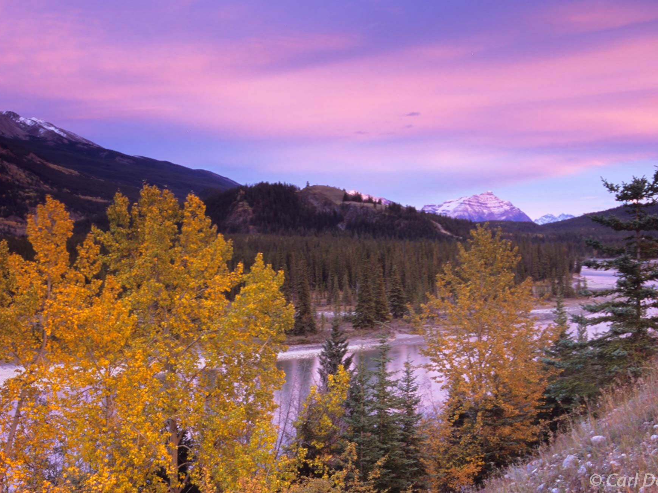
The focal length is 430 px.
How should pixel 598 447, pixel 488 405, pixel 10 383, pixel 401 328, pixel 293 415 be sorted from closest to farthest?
pixel 598 447 < pixel 10 383 < pixel 488 405 < pixel 293 415 < pixel 401 328

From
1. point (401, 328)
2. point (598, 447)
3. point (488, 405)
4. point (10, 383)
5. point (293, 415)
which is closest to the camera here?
point (598, 447)

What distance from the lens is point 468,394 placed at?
17899 mm

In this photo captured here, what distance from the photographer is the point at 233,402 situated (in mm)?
13577

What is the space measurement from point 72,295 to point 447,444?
46.7 ft

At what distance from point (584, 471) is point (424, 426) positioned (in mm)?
10806

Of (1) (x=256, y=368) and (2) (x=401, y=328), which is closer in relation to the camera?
(1) (x=256, y=368)

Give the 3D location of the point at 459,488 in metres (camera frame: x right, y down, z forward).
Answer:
(4.70, 8.68, 15.36)

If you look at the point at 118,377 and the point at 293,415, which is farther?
the point at 293,415

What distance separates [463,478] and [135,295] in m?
13.0

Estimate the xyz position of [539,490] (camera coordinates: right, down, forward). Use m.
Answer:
(3.53, 4.10, 7.14)

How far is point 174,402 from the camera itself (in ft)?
39.7

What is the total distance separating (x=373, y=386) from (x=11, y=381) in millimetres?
10817

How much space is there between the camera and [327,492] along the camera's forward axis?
38.4 ft

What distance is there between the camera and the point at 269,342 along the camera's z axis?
15.3 metres

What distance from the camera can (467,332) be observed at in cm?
2012

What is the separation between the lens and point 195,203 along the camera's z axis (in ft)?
51.6

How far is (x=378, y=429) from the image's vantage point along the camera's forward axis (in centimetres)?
1541

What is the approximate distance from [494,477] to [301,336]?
5117 centimetres

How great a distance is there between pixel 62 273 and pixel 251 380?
6.71m

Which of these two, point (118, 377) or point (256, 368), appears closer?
point (118, 377)

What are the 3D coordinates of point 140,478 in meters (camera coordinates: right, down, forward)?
(-4.63, 5.73, 10.90)

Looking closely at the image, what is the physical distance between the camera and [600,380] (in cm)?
1536
